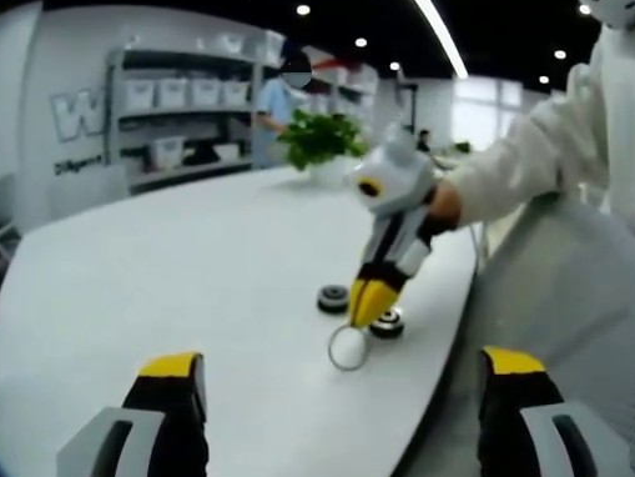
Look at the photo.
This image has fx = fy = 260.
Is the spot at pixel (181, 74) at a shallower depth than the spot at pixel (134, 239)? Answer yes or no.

No.

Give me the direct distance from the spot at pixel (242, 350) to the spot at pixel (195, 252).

About 0.278 meters.

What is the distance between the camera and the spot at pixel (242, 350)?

About 0.255 meters.

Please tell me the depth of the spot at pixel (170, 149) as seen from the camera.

About 2.049 meters.

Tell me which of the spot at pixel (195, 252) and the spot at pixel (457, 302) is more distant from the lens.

The spot at pixel (195, 252).

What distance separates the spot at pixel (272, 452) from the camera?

About 0.150 meters.

